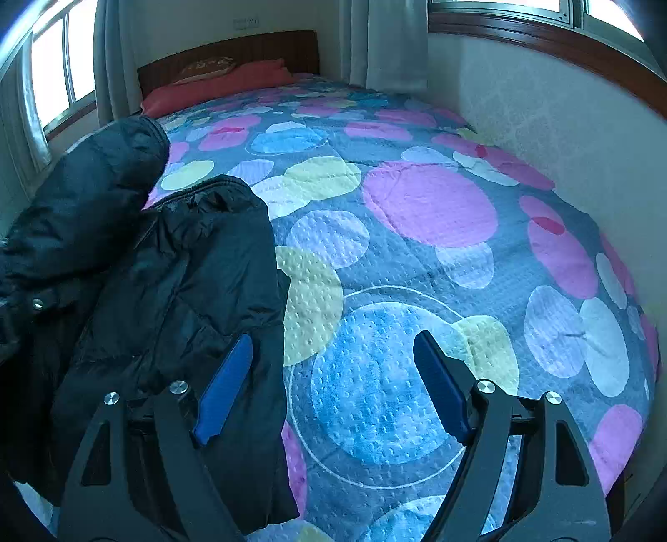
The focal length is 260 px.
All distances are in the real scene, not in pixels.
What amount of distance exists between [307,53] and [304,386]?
6.161 ft

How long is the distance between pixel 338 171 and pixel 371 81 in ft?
1.670

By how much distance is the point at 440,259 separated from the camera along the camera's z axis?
213 mm

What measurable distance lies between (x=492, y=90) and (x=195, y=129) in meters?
0.734

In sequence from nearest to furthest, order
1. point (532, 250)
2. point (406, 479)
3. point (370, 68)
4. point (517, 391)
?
point (406, 479), point (517, 391), point (532, 250), point (370, 68)

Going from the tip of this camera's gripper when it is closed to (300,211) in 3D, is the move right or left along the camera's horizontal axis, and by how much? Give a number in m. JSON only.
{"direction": "left", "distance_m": 0.037}

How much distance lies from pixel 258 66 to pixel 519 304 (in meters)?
1.609

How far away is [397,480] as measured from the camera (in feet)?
0.363

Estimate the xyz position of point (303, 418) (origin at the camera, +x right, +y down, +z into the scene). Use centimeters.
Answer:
(-1.9, 8.8, 13.5)

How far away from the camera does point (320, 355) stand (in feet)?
0.536

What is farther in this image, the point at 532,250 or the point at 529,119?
the point at 529,119

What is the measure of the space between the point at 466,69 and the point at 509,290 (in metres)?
0.588

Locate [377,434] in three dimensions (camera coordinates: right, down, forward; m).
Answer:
(0.025, 0.098, 0.130)

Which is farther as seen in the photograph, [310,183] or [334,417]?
[310,183]

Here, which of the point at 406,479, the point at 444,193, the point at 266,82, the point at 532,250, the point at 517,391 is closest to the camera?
the point at 406,479

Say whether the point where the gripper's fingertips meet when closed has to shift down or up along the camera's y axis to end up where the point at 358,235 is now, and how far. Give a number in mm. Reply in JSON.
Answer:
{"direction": "up", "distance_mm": 68}

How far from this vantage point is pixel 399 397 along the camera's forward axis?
143 millimetres

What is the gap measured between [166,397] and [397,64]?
2.478 ft

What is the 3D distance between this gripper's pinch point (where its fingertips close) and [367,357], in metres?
0.043

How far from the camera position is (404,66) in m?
0.497

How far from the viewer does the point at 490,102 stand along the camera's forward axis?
0.416 m

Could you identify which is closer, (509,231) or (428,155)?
(509,231)

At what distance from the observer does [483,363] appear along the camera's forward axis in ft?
0.501

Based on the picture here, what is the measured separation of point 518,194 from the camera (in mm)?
289

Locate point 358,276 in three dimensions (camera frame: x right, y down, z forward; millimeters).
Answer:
(19, 5, 204)

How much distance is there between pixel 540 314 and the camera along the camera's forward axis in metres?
0.172

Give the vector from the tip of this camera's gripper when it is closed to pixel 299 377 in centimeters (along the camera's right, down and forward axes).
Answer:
(-2.3, 3.2, 2.4)
